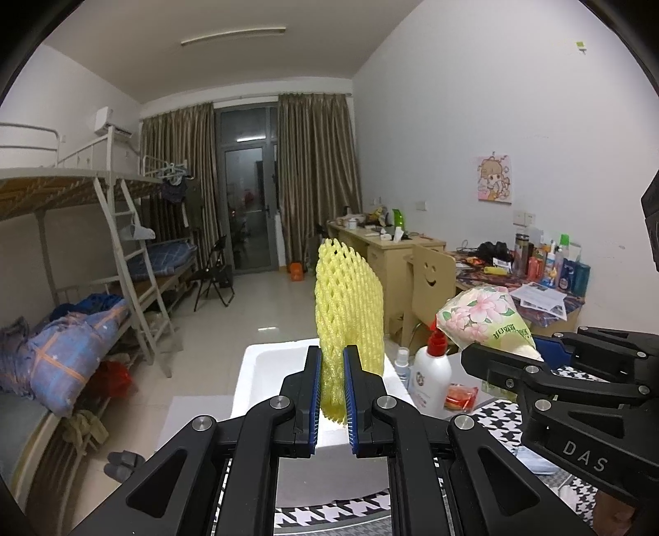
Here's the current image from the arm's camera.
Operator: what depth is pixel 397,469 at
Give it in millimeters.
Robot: Looks like 52 millimeters.
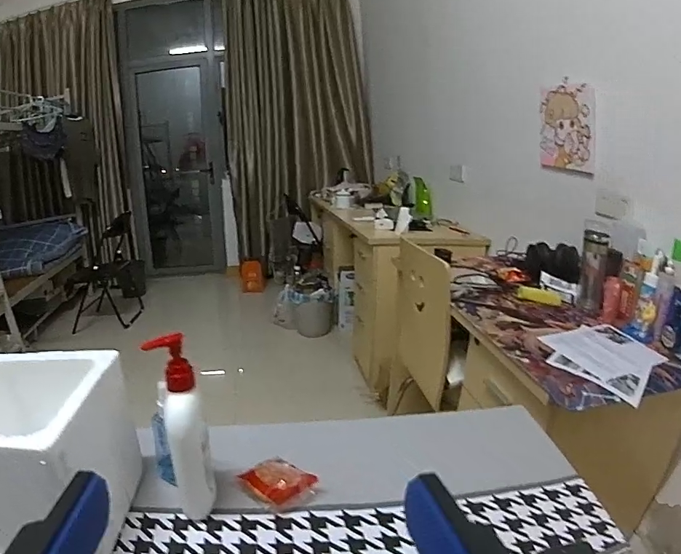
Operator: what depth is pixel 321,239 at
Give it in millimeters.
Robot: Looks like 3189 millimeters.
